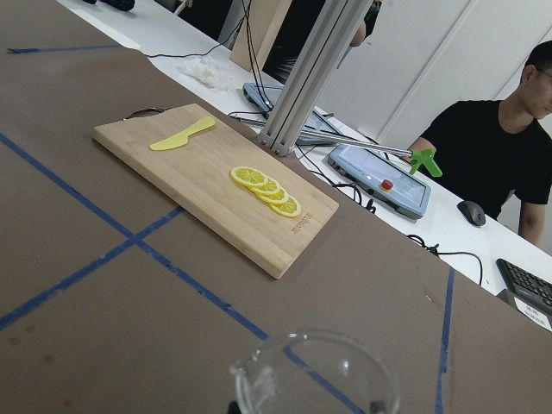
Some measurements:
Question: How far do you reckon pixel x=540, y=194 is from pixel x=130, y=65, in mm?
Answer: 1508

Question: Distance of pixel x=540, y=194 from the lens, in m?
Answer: 1.522

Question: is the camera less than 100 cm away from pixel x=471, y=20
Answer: No

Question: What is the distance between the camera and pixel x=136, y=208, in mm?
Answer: 495

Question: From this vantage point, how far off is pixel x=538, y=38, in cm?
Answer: 208.6

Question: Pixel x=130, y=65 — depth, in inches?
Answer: 31.0

